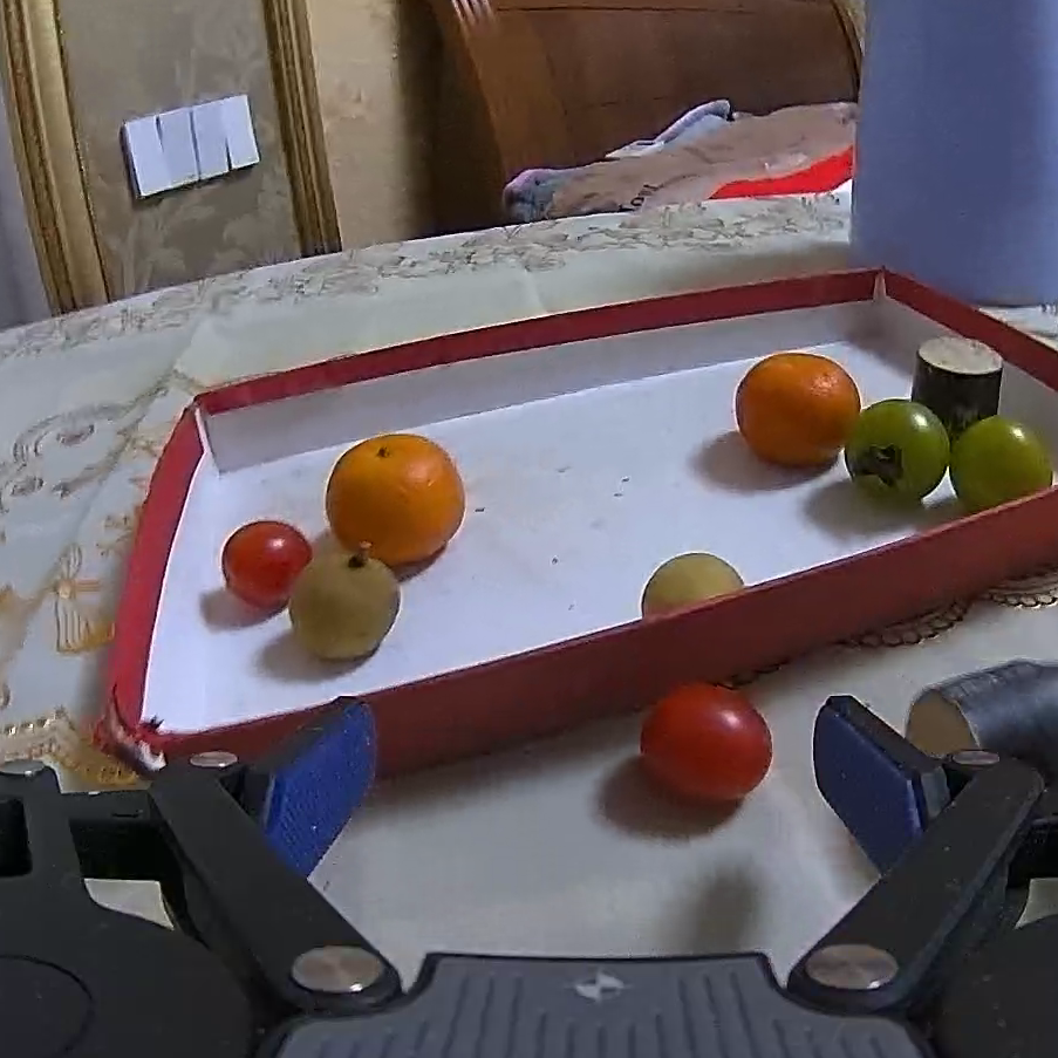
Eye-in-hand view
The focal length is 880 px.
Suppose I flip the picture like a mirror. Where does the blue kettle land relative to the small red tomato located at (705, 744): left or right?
Left.
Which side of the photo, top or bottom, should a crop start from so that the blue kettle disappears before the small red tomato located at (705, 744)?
Top.
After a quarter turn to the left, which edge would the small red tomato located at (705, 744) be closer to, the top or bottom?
Top.
